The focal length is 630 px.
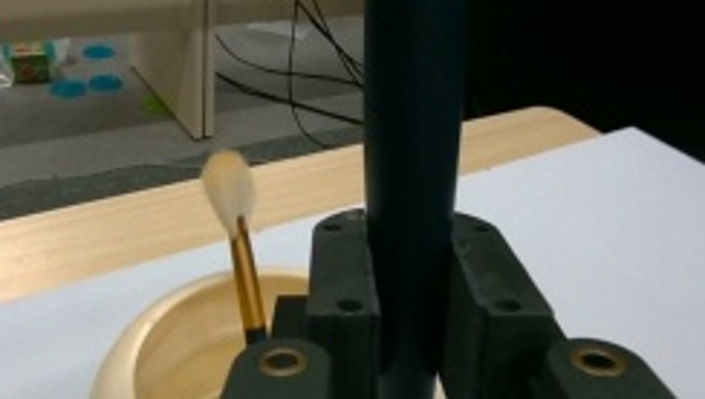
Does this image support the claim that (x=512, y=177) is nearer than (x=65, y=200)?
Yes

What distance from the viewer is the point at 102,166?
1.612 metres

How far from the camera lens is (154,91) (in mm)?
1970

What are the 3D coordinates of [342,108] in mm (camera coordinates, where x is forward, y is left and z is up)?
(2042, 33, 293)

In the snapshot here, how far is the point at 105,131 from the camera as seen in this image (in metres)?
1.760

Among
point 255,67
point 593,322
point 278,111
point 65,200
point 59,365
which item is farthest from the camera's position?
point 255,67

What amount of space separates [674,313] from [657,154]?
0.221m

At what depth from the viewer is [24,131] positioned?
1.701 m

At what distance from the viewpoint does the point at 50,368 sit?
0.283 meters

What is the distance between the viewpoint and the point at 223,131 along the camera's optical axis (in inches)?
71.75

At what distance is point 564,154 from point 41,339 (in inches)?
16.28

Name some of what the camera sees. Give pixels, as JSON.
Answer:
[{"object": "dark brush handle", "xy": [411, 163]}]

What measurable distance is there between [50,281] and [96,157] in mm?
1389

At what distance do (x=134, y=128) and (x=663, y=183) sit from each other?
156.8cm

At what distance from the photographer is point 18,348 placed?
0.290 m

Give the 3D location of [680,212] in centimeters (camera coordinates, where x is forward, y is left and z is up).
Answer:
(47.3, -24.8, -1.0)

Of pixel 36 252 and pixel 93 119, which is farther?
pixel 93 119

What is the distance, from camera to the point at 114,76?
205.7 cm
